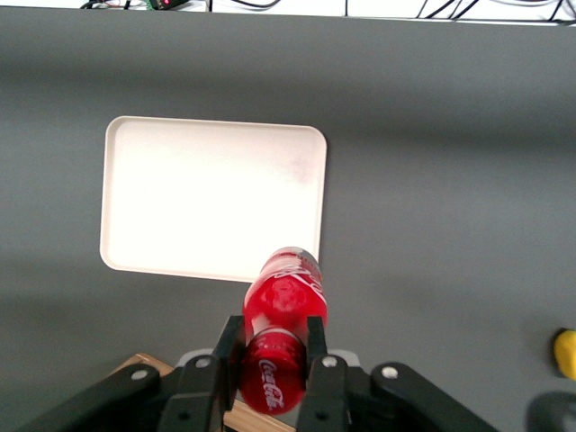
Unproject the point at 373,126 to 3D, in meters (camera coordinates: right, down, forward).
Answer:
(0.133, -0.148, 0.570)

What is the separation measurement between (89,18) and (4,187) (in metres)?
0.335

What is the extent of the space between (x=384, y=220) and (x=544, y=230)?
0.847ft

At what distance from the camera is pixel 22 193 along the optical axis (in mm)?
612

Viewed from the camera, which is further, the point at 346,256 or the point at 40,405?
the point at 40,405

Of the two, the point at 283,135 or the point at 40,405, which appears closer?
the point at 283,135

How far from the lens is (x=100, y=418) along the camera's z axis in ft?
0.287

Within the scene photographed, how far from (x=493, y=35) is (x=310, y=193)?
1.277ft

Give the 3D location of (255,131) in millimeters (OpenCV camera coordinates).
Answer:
(-62, -142, 582)

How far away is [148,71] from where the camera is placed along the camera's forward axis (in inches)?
23.26

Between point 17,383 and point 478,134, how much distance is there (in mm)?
916

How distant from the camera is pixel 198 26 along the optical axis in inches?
22.94

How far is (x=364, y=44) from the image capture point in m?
0.567

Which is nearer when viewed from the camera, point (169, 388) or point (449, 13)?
point (169, 388)

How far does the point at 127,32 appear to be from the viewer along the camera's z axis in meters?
0.591

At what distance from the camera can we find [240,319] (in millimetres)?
146

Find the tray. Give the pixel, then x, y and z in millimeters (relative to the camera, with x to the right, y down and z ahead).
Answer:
(180, 198), at (-192, -31, 596)

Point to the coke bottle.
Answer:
(281, 319)

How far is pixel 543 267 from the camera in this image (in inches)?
22.12
